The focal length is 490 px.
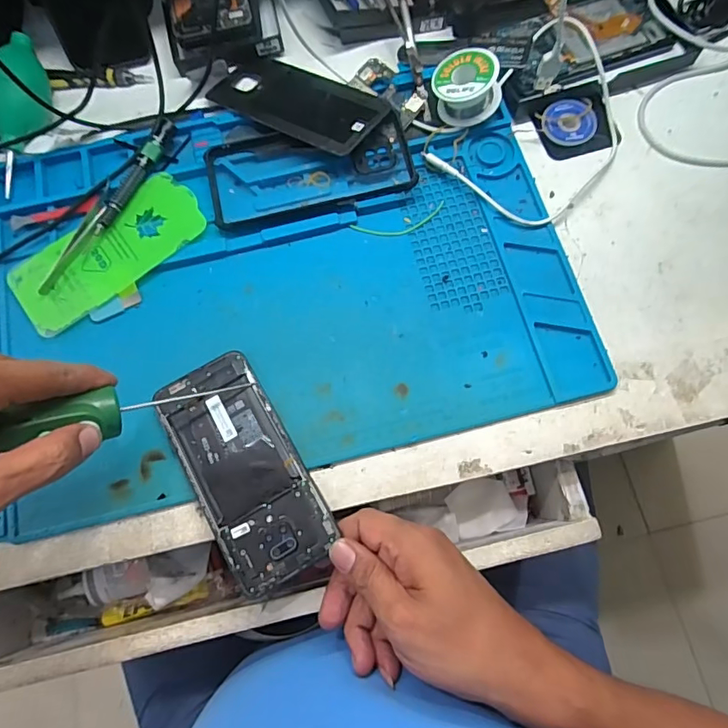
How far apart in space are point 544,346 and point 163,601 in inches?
13.94

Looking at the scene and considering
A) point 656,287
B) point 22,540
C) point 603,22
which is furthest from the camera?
point 603,22

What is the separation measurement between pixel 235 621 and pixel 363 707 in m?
0.11

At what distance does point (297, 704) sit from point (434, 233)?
350mm

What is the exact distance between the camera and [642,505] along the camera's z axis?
103.9 centimetres

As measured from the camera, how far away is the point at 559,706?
10.26 inches

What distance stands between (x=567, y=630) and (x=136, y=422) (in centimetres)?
44.2

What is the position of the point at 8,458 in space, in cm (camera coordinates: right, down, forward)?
(-17.1, 4.5, 23.3)

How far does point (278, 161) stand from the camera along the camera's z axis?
42.0 cm

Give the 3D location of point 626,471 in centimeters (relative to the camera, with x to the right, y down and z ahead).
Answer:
(57.2, 23.5, 106.0)

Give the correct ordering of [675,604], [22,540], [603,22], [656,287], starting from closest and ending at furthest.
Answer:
[22,540]
[656,287]
[603,22]
[675,604]

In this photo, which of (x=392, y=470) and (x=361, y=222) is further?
(x=361, y=222)

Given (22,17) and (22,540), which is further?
(22,17)

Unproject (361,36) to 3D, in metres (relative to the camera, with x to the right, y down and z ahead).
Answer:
(-0.002, -0.308, 0.457)

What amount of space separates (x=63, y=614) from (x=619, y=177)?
618 millimetres

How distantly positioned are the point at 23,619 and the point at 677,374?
0.57m

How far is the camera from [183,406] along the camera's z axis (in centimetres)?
35.7

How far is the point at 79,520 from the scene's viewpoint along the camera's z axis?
13.63 inches

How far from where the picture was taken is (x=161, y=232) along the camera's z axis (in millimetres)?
400

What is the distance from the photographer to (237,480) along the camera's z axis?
34.1 centimetres

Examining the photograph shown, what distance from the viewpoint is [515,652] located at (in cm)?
26.7

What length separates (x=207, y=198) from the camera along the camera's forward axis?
1.325ft

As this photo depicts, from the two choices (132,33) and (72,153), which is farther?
(132,33)
